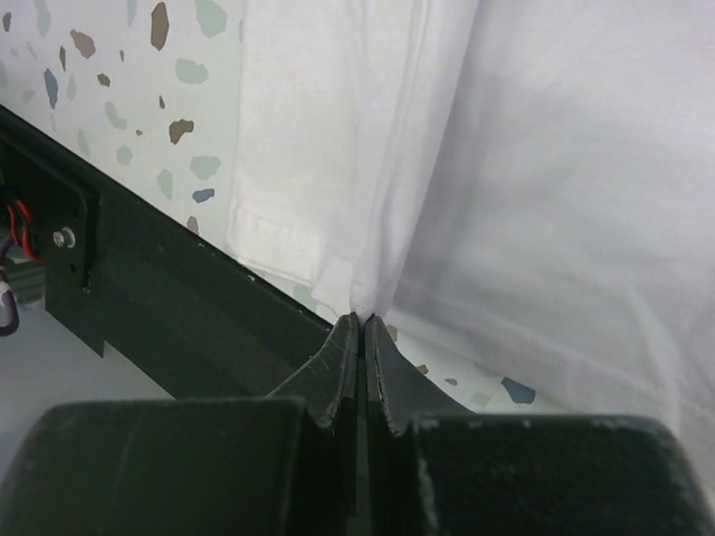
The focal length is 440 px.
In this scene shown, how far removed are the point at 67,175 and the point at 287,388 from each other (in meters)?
0.26

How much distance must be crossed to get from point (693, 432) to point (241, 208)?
0.20 meters

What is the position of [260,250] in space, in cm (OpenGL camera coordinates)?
(-5.1, 1.2, -21.1)

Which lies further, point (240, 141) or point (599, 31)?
point (240, 141)

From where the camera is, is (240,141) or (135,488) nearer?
(135,488)

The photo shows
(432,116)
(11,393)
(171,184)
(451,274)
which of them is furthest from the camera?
(11,393)

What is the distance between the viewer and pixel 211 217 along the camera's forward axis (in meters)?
0.23

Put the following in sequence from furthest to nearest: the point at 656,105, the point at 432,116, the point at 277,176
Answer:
the point at 277,176 → the point at 432,116 → the point at 656,105

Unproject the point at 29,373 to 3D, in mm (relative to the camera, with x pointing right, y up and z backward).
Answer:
(-288, -84, -371)

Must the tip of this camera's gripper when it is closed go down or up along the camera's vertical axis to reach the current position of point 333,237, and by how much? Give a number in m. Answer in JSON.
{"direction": "up", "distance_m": 0.034}

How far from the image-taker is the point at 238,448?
31 mm

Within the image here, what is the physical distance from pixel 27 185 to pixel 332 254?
226mm

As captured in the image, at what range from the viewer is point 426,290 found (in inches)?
7.05

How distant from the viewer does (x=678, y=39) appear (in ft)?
0.39

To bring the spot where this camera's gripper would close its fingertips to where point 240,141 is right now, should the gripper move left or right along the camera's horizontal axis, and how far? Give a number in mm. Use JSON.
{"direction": "left", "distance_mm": 56}

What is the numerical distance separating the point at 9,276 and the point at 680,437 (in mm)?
419

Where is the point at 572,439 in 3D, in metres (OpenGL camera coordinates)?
(0.015, -0.012, -0.032)

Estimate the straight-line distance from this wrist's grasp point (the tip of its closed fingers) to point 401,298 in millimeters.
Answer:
40

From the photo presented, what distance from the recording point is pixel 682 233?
5.19 inches

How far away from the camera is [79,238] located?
10.57 inches

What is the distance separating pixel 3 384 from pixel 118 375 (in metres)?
0.16

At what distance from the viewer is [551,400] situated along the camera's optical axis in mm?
167

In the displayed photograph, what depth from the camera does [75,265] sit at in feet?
0.92

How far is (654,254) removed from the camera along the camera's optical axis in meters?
0.14

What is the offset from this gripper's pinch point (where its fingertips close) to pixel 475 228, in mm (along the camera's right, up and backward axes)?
(42, 35, -13)

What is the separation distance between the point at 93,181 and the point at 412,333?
213mm

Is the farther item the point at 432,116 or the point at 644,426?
the point at 432,116
